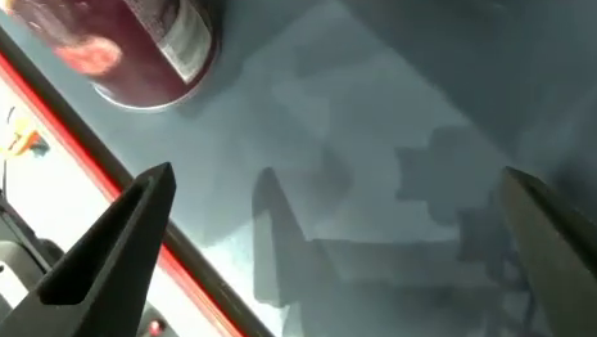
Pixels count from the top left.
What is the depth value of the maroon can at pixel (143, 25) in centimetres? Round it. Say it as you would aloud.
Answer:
sixteen centimetres
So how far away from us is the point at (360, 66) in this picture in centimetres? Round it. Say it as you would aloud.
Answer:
twenty-two centimetres
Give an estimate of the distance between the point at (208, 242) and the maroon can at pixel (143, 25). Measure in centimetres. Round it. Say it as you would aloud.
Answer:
ten centimetres
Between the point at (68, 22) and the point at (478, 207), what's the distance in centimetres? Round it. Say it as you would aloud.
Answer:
eighteen centimetres
